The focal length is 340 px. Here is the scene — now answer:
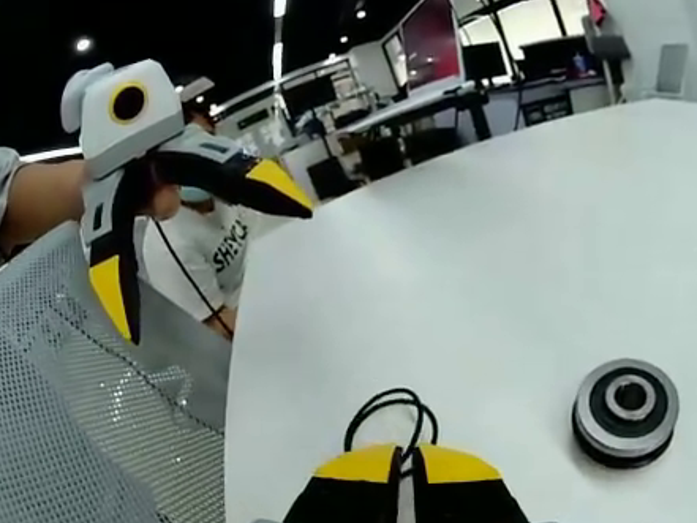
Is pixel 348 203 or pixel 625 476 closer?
pixel 625 476

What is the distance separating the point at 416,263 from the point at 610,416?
0.638 feet

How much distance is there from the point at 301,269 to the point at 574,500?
0.309m

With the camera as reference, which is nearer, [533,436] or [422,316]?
[533,436]

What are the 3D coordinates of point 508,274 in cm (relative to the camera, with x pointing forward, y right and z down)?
(20.2, 10.4, 0.8)

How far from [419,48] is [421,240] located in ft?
2.149

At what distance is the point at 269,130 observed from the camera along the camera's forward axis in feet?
15.185

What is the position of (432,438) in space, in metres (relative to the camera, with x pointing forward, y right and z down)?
(0.124, 0.033, 0.075)

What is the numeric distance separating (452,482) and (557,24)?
13.235 ft

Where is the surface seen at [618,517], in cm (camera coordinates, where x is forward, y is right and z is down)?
(5.7, 8.4, 8.5)

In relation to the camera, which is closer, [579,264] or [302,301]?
[579,264]

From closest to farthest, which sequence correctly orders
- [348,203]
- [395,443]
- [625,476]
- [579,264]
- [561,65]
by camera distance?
[625,476] → [395,443] → [579,264] → [348,203] → [561,65]

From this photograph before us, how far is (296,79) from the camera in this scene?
15.880 feet

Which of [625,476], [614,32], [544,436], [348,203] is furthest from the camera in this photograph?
[614,32]

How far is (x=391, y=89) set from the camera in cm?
481.7

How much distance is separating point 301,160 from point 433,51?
3108mm

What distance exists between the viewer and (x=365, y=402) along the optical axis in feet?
0.521

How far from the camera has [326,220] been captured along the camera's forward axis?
1.545 feet

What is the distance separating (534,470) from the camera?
0.299ft

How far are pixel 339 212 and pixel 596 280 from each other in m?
0.366

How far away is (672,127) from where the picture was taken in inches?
13.74

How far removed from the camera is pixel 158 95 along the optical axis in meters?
0.180

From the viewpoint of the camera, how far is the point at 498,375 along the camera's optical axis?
0.138m
